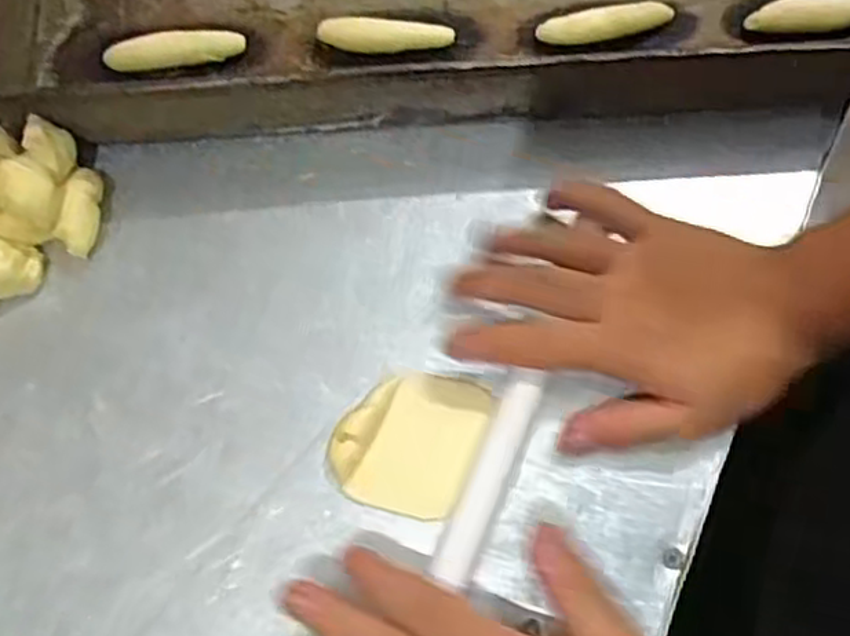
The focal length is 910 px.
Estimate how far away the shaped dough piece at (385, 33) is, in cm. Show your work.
Edges: (315, 31), (453, 44)
Real size: about 7.3 cm
Size in the image = sqrt((453 - 315)^2 + (44 - 31)^2) = 139 px
Depth = focal length * real size / size in the image = 910 * 7.3 / 139 = 47.8 cm
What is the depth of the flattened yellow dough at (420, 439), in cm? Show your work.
Edges: (434, 374), (374, 509)
Real size: about 6.7 cm
Size in the image = sqrt((434 - 374)^2 + (509 - 374)^2) = 148 px
Depth = focal length * real size / size in the image = 910 * 6.7 / 148 = 41.2 cm
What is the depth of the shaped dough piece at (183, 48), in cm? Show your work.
Edges: (102, 58), (247, 42)
Real size: about 7.6 cm
Size in the image = sqrt((247 - 102)^2 + (58 - 42)^2) = 146 px
Depth = focal length * real size / size in the image = 910 * 7.6 / 146 = 47.4 cm
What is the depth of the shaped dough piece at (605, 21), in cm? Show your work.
Edges: (534, 35), (675, 14)
Real size: about 7.6 cm
Size in the image = sqrt((675 - 534)^2 + (35 - 14)^2) = 143 px
Depth = focal length * real size / size in the image = 910 * 7.6 / 143 = 48.4 cm
